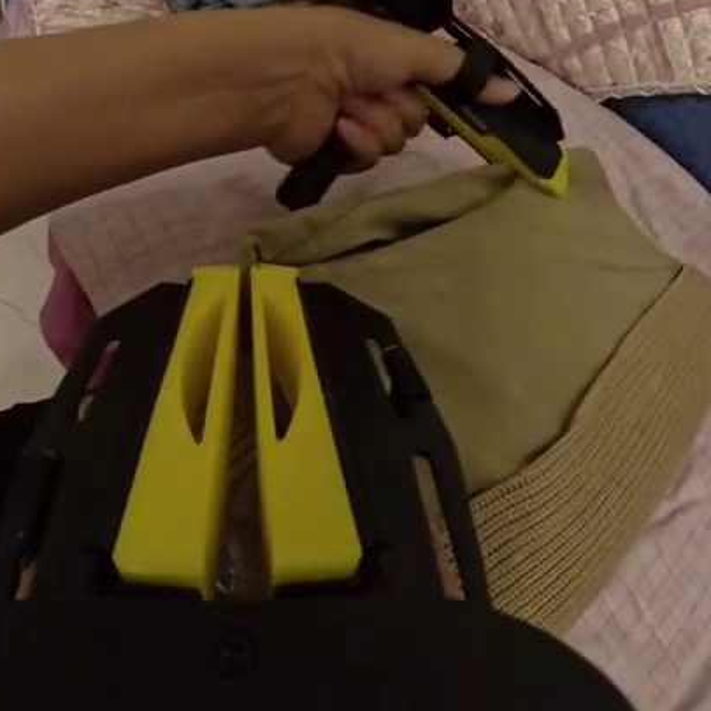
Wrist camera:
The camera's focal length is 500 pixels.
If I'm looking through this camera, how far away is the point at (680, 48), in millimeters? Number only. 758
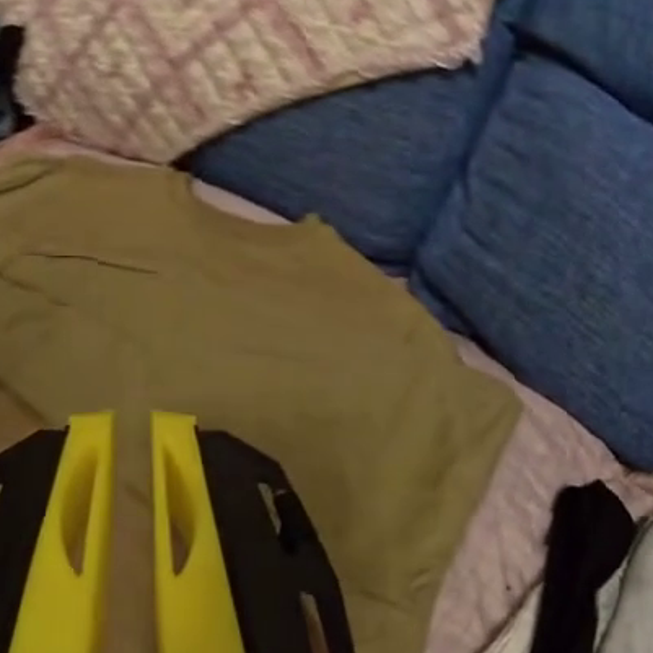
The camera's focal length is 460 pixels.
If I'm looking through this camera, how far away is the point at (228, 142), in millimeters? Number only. 900
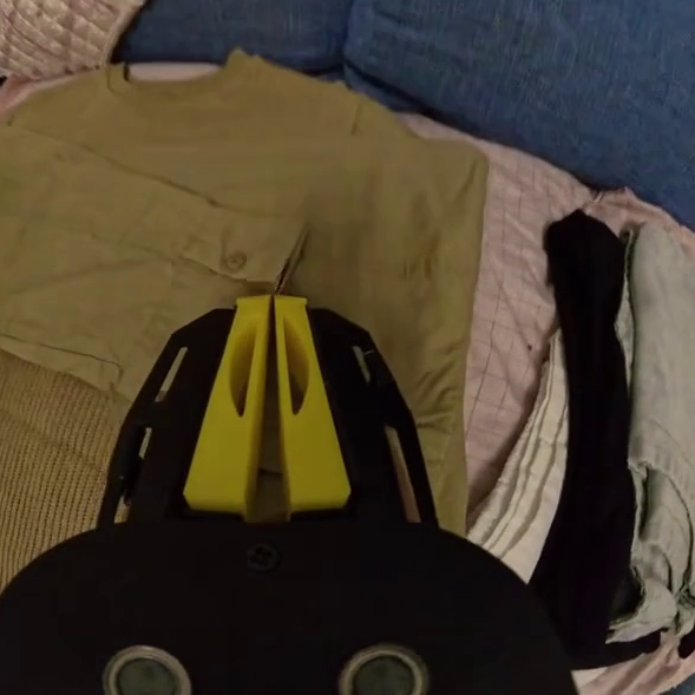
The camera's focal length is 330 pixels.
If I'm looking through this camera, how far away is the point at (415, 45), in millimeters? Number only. 382
